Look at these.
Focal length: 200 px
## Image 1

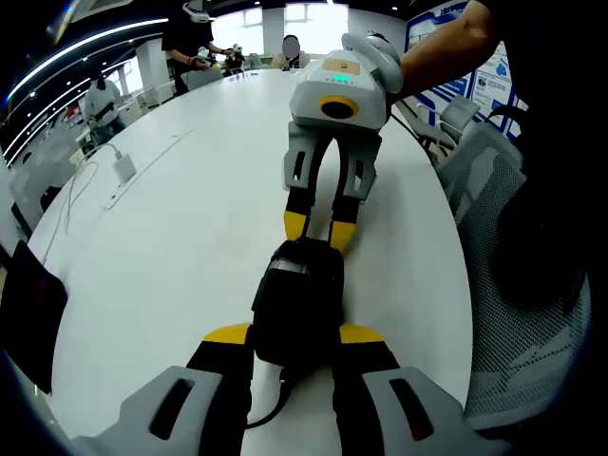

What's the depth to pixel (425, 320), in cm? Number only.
16.4

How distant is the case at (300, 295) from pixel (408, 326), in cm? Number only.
14.2

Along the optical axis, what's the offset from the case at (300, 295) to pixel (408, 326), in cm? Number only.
6.7

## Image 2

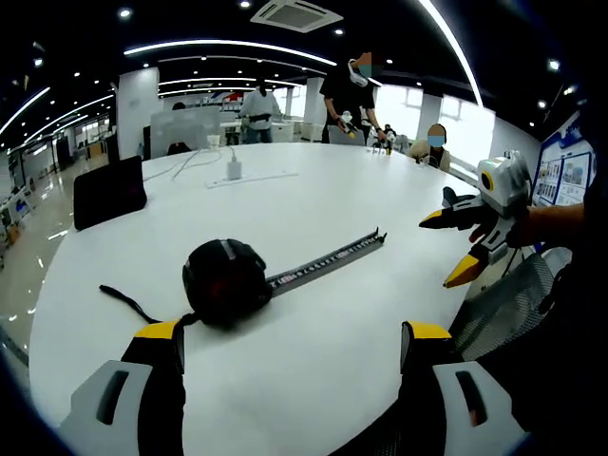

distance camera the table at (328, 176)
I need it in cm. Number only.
68.1

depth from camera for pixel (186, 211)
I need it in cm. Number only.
39.4

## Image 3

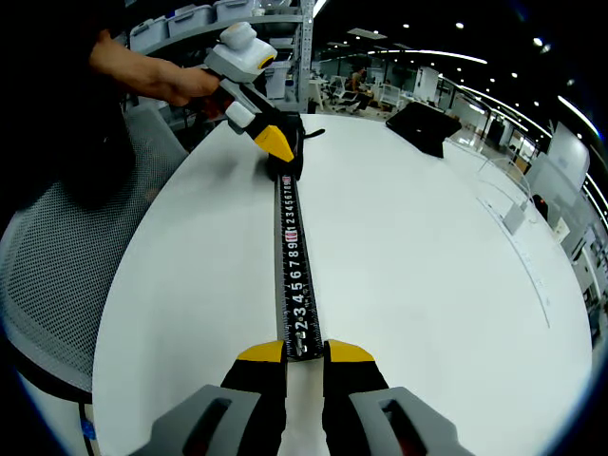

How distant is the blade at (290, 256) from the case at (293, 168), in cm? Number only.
13.2

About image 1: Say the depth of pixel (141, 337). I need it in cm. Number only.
14.1

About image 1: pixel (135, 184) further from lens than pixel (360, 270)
Yes.

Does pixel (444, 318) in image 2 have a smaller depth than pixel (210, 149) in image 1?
Yes.

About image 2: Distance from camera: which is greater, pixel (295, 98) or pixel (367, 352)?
pixel (295, 98)

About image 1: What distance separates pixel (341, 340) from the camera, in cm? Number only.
8.4

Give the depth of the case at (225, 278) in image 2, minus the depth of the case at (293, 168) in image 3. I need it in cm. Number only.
-7.9

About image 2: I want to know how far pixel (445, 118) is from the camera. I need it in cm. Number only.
361.9

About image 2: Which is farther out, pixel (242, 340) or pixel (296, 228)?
pixel (296, 228)

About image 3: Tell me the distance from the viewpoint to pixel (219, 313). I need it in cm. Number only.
13.8

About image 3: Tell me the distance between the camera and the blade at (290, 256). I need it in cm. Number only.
16.2

